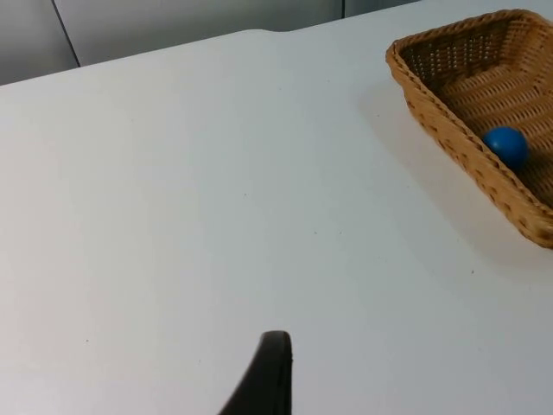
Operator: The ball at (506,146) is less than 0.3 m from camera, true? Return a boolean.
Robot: false
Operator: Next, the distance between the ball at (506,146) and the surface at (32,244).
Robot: about 0.462 m
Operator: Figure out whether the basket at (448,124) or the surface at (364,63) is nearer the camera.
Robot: the basket at (448,124)
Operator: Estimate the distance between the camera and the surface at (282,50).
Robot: about 0.700 m
